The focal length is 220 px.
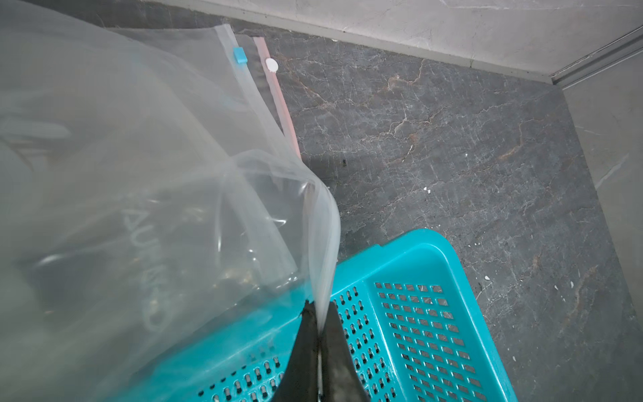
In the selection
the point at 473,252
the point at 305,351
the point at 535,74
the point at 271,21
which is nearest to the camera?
the point at 305,351

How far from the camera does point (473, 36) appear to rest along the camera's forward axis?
38.6 centimetres

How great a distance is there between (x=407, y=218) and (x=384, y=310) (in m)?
0.113

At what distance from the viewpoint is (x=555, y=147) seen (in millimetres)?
461

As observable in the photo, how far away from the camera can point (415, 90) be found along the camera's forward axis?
0.352 m

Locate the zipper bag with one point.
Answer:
(139, 174)

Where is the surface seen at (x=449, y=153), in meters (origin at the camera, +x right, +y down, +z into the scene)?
(0.201, -0.056, 0.350)

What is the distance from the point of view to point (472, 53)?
0.422 m

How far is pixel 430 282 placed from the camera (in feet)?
0.609

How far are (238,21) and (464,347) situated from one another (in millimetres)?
390

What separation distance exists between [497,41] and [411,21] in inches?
7.53

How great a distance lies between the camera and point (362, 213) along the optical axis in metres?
0.275

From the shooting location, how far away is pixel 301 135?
268 millimetres

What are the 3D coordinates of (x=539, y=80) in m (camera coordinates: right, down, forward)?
(0.490, -0.234, 0.504)

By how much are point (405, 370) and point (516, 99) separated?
1.665 feet

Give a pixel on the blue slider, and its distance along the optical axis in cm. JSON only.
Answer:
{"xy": [239, 56], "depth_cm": 25.4}

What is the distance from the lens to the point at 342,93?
30.3 cm

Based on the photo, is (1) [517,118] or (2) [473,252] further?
(1) [517,118]

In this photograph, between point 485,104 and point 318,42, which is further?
point 485,104
